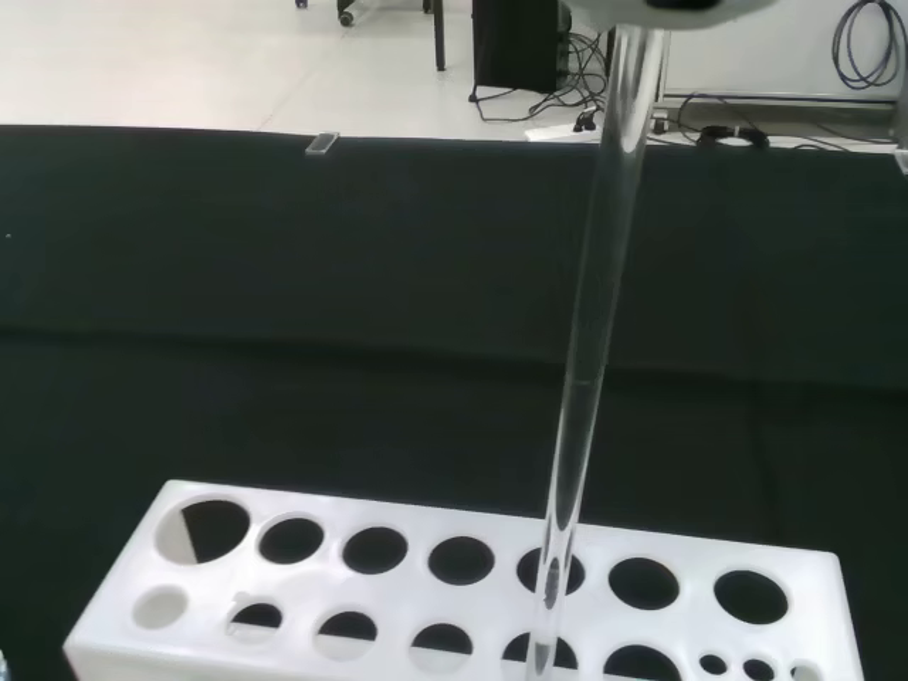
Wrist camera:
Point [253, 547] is 8.9 centimetres above the table.
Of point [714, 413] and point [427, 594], point [714, 413] is lower.
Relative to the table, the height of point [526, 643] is 8.7 centimetres.
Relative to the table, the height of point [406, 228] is 0.0 centimetres.
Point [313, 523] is 8.5 centimetres above the table.
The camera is 30.5 centimetres above the table.
